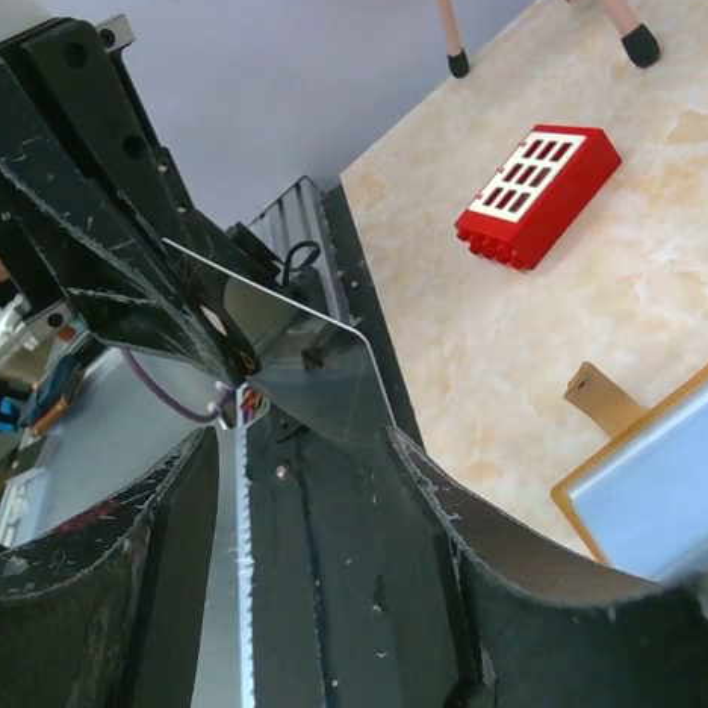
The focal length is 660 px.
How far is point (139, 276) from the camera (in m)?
0.20
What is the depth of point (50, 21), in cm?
20.7
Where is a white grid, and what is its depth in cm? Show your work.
Pixel: (546, 149)
Opposite edges: (492, 216), (560, 133)
Size in pixels = sqrt((560 - 492)**2 + (216 - 133)**2) = 107 px
Physical size ~ 7.3 cm
Depth = focal length * physical size / size in pixels = 660 * 7.3 / 107 = 45.0 cm
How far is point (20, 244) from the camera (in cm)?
23.5
